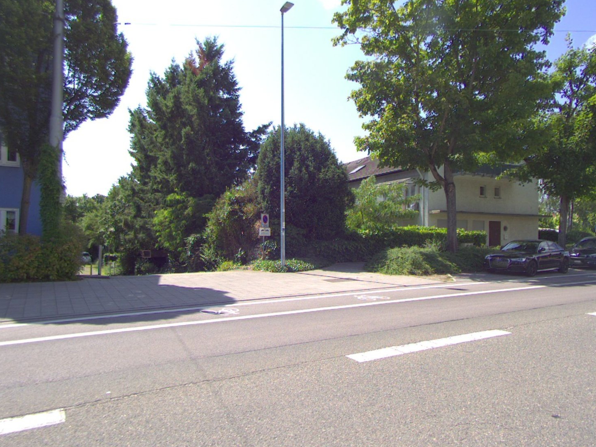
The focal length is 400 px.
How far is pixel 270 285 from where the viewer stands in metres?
11.9

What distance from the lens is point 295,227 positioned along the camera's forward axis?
60.9ft

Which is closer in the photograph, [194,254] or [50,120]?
[50,120]

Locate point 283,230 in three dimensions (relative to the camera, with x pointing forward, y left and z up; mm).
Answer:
(18277, 678, -330)

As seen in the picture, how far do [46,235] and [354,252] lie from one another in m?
13.9

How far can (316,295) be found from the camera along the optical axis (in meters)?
9.98

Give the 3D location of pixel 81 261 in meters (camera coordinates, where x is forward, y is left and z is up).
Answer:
(12.11, 6.73, -1.12)

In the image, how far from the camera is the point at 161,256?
4105 centimetres

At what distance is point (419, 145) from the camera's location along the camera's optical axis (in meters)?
20.5

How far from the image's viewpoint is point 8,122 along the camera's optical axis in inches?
465

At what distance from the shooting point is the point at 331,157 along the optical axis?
19.4 metres

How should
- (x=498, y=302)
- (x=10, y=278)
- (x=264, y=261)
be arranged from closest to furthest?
(x=498, y=302) < (x=10, y=278) < (x=264, y=261)

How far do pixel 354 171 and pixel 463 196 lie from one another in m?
11.1

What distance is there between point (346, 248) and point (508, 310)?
12.7 m

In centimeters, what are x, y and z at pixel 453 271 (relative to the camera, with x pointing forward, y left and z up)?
(1704, -643, -191)

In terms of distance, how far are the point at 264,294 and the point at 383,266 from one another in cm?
724

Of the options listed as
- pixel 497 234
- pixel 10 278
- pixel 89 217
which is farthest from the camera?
pixel 89 217

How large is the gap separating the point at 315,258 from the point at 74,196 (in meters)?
54.7

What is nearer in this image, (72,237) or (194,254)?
(72,237)

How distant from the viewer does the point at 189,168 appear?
26946mm

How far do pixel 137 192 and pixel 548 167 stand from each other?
29.6 meters

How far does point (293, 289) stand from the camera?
11.2 m

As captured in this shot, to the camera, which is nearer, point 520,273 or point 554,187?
point 520,273
